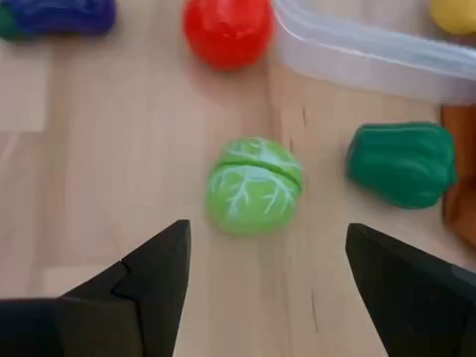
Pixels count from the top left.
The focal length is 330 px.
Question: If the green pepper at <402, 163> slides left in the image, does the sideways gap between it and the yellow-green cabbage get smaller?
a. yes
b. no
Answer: a

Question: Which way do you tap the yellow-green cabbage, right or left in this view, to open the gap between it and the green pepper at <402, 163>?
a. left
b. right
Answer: a

